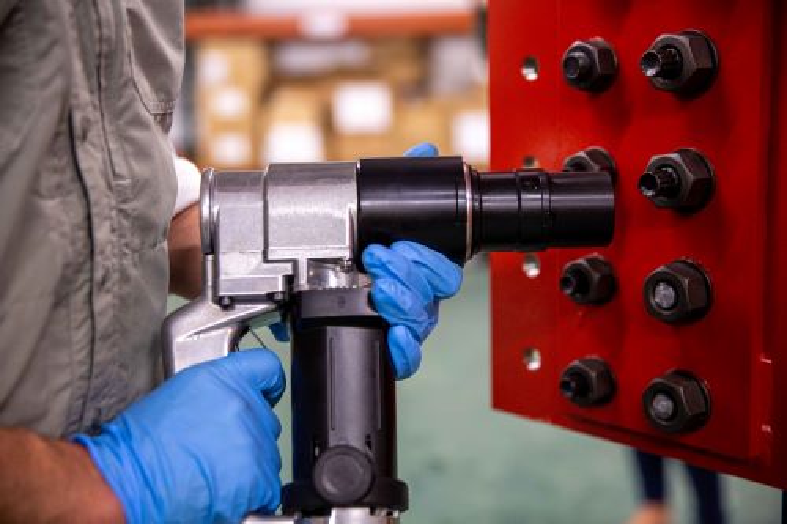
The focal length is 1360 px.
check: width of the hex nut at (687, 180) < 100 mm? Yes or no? yes
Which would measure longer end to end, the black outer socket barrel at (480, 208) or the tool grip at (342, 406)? black outer socket barrel
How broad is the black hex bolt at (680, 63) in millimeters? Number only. 52
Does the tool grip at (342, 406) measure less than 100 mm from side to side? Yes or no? yes
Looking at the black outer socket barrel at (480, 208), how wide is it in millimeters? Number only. 74
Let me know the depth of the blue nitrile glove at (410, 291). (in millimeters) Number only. 1128
